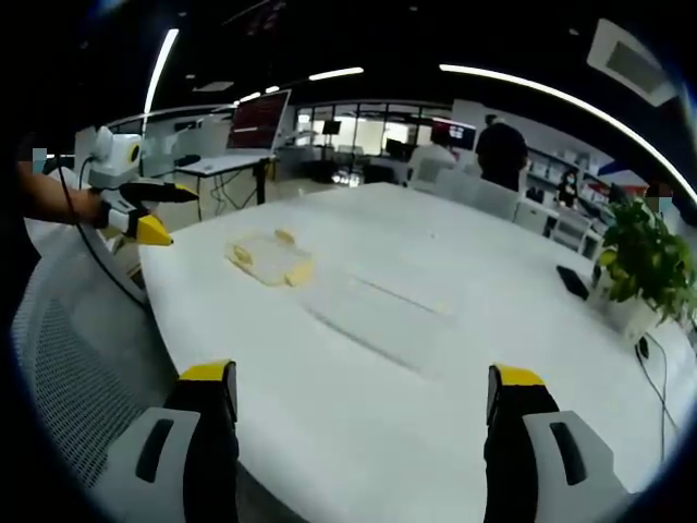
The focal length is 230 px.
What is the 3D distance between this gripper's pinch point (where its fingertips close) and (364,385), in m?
0.101

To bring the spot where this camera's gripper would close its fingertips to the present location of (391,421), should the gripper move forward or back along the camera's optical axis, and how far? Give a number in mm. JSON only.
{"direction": "forward", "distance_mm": 45}

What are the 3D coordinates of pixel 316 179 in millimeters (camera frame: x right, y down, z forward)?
(-897, -1887, 4774)

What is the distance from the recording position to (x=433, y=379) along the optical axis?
21.5 centimetres

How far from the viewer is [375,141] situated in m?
4.823

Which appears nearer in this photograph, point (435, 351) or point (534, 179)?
point (435, 351)

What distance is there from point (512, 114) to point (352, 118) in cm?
396.5

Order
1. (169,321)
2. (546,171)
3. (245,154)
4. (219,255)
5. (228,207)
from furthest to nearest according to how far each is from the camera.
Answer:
(546,171) > (228,207) > (245,154) > (219,255) > (169,321)

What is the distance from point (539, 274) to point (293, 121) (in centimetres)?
626.2

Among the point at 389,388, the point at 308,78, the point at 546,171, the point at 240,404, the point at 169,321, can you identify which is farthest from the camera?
the point at 308,78

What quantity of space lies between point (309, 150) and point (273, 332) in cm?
533.2

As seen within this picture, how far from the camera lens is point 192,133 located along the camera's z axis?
399.3 cm

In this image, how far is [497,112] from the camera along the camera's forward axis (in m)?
3.888

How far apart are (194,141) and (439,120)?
18.166ft

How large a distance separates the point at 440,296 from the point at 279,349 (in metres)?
0.251

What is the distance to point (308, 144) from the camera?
4878mm

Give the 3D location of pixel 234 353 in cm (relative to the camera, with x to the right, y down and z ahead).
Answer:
(-13.4, 9.7, 21.4)

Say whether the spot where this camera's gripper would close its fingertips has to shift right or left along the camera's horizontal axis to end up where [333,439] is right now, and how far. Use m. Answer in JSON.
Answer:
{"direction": "left", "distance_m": 0.031}

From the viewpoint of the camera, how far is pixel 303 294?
32.1 cm

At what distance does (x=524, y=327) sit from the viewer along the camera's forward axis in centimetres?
29.3

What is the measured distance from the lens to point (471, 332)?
281mm

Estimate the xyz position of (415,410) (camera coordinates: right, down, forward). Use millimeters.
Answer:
(55, 138, 184)

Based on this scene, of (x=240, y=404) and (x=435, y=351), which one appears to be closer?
(x=240, y=404)

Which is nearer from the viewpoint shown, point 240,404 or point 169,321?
point 240,404

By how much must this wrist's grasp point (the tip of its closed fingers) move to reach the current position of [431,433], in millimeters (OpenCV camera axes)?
(56, 97, 34)

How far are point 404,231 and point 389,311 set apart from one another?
0.319 meters

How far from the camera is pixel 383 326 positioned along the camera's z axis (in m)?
0.283
